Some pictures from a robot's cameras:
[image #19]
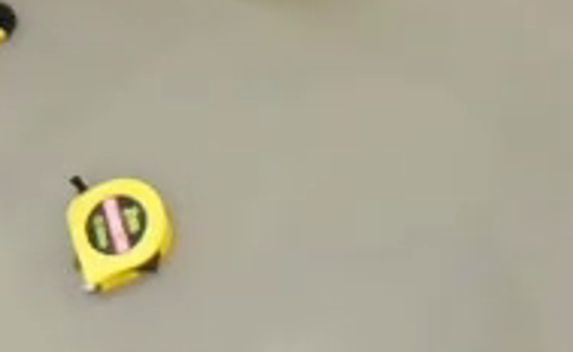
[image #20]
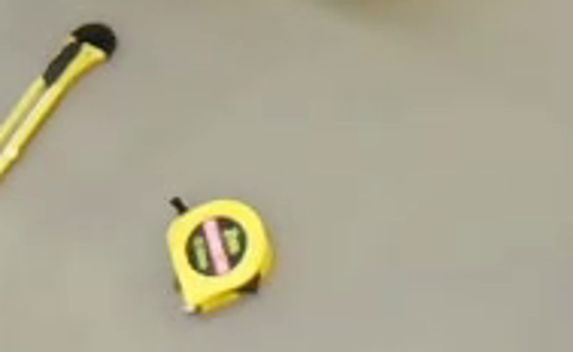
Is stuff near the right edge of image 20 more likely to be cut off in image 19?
No.
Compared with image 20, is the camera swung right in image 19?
Yes.
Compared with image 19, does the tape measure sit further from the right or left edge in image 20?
Left.
